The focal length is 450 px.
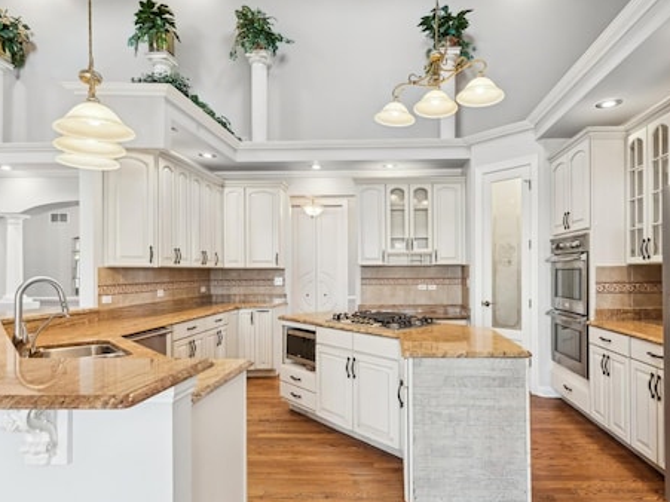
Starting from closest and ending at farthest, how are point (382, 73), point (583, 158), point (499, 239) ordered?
1. point (583, 158)
2. point (499, 239)
3. point (382, 73)

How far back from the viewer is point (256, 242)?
5.79 m

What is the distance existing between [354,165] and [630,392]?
3.89 metres

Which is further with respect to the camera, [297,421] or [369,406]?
[297,421]

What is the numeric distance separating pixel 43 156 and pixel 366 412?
4650mm

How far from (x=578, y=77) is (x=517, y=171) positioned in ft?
4.66

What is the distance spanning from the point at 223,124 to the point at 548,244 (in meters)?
3.61

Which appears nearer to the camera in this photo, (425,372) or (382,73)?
(425,372)

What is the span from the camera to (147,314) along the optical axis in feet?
15.2

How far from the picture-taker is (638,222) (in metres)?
3.24

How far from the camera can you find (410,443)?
217 centimetres

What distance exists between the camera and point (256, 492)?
2.55 m

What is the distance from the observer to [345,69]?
5909 mm

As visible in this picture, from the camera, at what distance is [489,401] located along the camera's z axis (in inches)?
82.7

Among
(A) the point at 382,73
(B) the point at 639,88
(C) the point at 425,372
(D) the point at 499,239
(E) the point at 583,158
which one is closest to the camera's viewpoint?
(C) the point at 425,372

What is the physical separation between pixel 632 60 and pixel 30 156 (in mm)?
5902

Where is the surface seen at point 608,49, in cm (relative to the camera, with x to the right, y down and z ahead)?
(170, -125, 267)

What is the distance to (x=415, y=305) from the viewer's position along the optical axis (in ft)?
18.4

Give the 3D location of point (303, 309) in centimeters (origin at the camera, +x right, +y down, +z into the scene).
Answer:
(-41, 83, 627)

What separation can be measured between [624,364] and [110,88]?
443 centimetres

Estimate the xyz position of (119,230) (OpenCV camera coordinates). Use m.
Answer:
(-1.88, -0.16, 4.20)

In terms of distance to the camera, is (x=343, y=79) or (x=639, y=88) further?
(x=343, y=79)

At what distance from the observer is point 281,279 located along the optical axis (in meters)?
6.08
